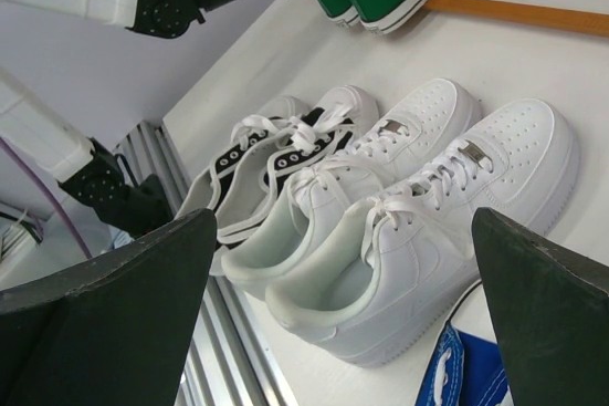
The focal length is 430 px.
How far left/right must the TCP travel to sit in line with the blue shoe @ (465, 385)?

It comes to 0.077 m right.

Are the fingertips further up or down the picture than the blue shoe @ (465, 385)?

In the picture, the fingertips appear further up.

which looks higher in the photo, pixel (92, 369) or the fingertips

The fingertips are higher in the photo.

